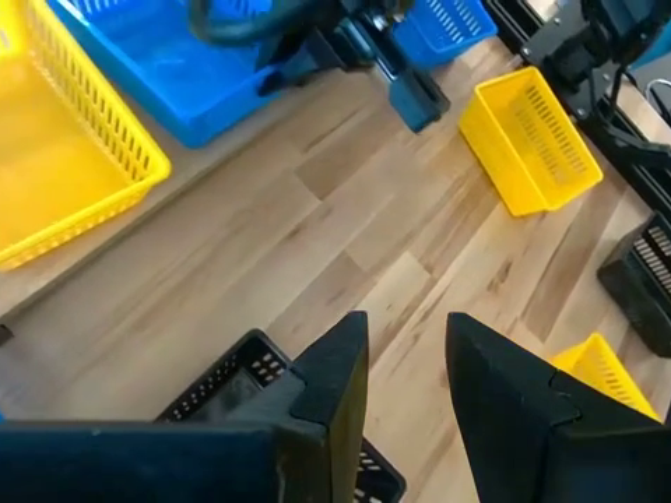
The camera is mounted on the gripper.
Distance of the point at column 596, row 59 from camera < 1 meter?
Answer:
yes
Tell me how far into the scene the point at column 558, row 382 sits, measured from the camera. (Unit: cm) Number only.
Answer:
6.7
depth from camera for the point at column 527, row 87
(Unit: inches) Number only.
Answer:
20.5
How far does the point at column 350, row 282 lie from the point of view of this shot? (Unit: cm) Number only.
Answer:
40.6
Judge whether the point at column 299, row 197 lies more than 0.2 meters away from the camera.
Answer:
yes
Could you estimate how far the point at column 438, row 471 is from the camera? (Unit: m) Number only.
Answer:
0.380
